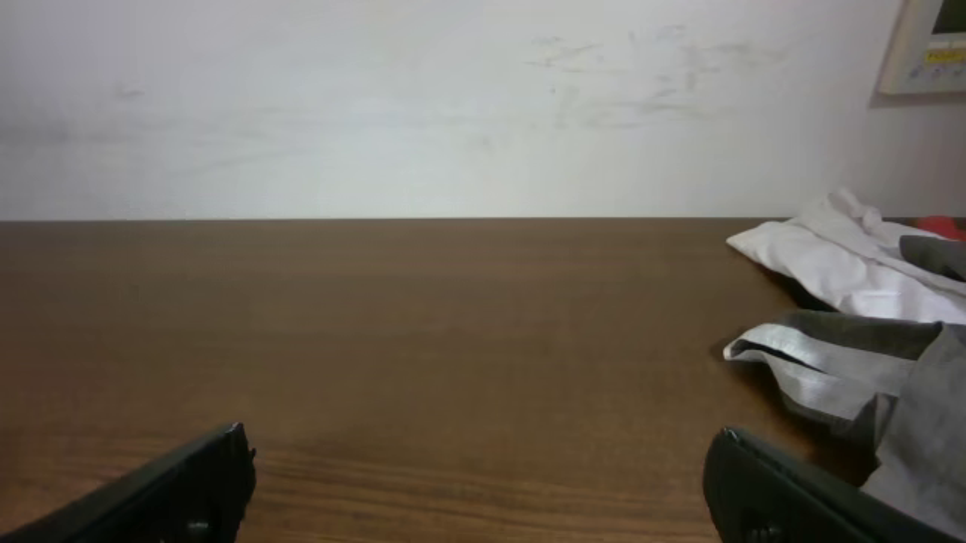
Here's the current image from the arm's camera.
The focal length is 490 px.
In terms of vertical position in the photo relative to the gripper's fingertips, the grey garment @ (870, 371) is further up.
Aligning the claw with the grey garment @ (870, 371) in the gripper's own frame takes 22.7 cm to the right and 10.0 cm down.
